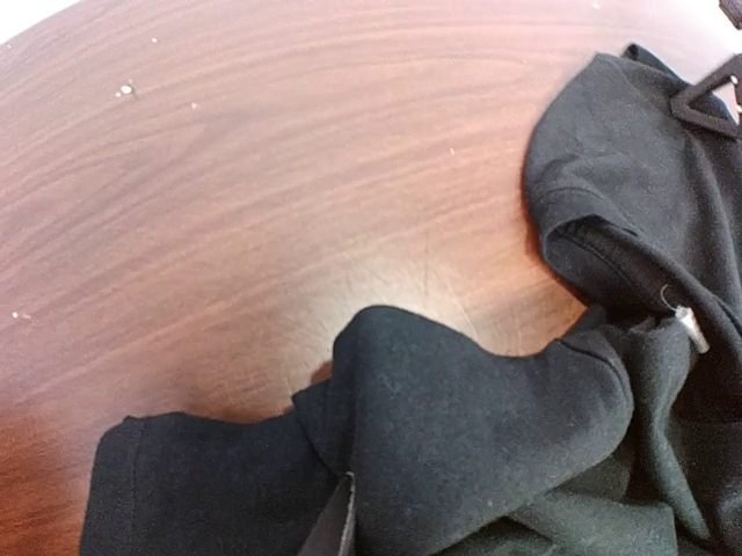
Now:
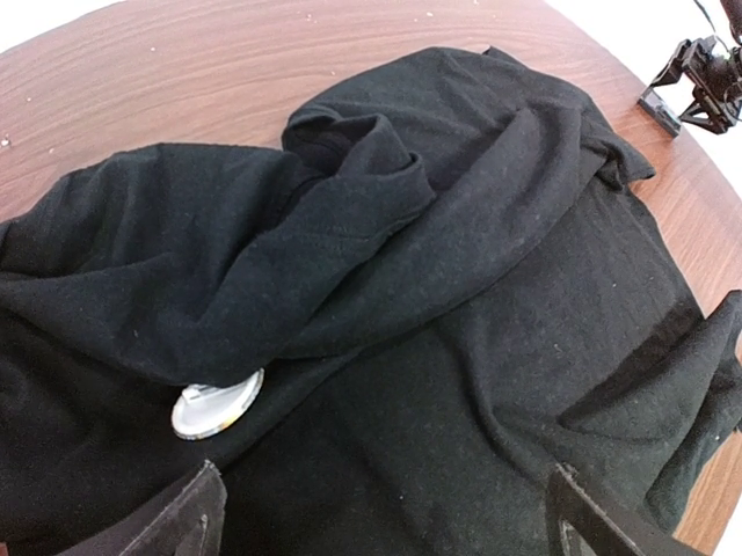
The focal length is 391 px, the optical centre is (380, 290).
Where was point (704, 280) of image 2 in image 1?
out of view
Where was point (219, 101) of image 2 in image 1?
[410, 75]
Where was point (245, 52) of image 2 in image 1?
[425, 19]
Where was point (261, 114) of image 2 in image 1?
[461, 100]
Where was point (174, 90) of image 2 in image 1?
[351, 52]
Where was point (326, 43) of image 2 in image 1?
[510, 24]
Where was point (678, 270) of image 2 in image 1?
out of view
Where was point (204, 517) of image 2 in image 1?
on the gripper
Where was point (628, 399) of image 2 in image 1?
out of view
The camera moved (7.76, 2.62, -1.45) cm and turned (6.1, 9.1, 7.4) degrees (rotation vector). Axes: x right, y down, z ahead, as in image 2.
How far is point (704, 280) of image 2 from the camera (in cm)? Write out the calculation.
Match in image 1: out of view, so can't triangulate
Depth by eye ≈ 27.3 cm
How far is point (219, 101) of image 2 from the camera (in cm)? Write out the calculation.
Match in image 1: (410, 75)
Lens distortion: too large to triangulate
Depth by eye ≈ 22.7 cm
